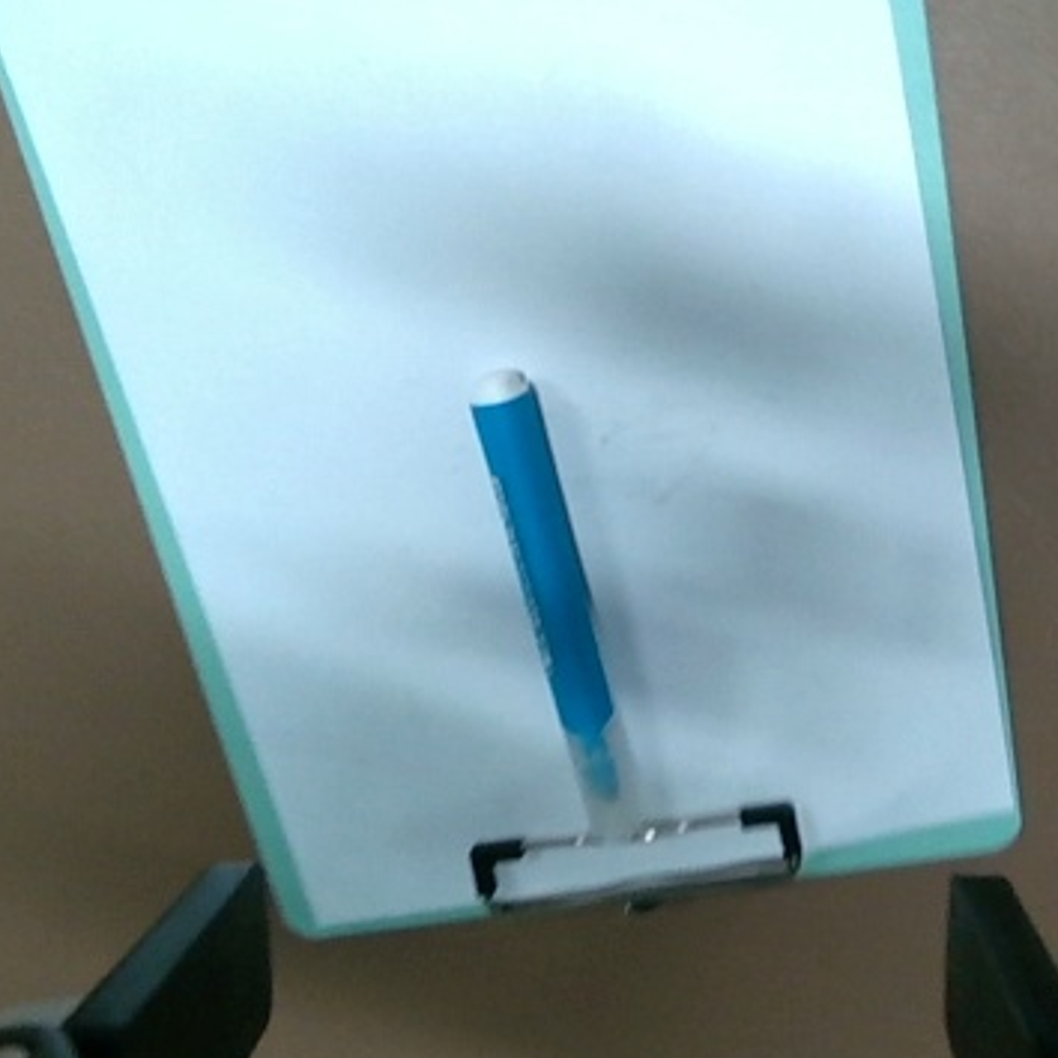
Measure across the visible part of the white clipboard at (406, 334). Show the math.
True size: about 22.3 cm
Edges: (96, 372), (953, 269)
Apparent size = sqrt((953 - 96)^2 + (372 - 269)^2) = 863 px
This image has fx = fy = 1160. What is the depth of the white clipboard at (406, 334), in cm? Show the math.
Depth = focal length * true size / apparent size = 1160 * 22.3 / 863 = 30.0 cm
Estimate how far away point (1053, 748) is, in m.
0.323
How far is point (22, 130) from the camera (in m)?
0.284
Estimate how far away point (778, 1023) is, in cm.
35.6
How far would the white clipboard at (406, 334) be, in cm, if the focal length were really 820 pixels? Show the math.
Depth = focal length * true size / apparent size = 820 * 22.3 / 863 = 21.2 cm
